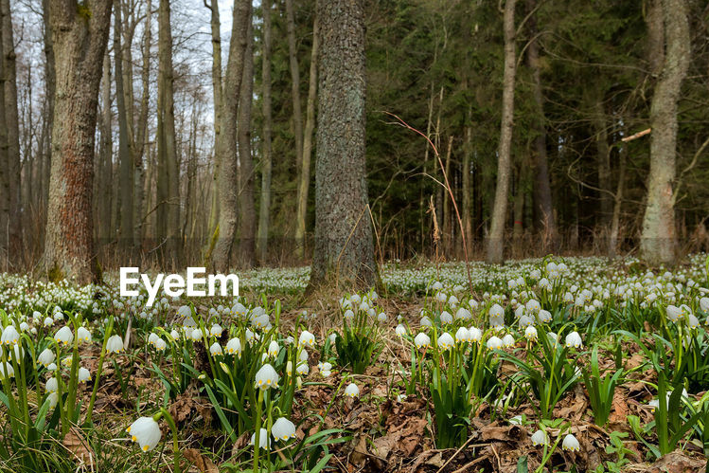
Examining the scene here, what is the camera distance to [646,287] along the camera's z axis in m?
5.07

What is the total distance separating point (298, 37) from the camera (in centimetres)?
2144

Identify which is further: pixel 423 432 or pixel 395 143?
pixel 395 143

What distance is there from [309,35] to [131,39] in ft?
22.3

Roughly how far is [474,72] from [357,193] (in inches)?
444

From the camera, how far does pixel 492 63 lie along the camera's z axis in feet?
51.9

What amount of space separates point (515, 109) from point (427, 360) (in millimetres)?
13642

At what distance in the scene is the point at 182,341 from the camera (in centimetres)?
286

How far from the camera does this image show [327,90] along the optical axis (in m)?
6.26

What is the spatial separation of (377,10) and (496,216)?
11200 millimetres

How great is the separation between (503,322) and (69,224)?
5850mm

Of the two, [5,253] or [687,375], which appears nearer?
[687,375]

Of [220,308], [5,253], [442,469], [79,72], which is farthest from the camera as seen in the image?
[5,253]

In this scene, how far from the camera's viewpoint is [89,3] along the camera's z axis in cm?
722

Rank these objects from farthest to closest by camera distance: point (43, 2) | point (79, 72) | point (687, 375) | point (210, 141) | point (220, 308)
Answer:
point (210, 141)
point (43, 2)
point (79, 72)
point (220, 308)
point (687, 375)

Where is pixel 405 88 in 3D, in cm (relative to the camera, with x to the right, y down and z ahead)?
(171, -537, 2080)

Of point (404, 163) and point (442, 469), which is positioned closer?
point (442, 469)

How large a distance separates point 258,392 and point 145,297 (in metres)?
2.86

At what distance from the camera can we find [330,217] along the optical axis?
6048 millimetres

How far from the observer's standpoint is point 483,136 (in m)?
16.3

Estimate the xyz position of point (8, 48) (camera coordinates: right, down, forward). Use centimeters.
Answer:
(-940, -510, 1372)

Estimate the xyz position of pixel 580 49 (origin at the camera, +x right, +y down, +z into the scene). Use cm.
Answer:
(598, -499, 1622)

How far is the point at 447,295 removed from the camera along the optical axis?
4148 millimetres
